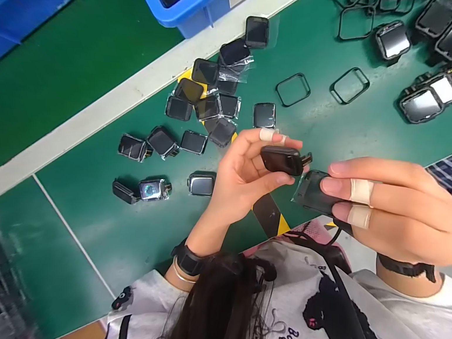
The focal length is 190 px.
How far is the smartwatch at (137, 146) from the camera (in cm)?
30.8
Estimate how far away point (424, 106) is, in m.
0.257
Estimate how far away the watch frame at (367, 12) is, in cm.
26.1
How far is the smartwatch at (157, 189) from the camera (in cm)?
31.6
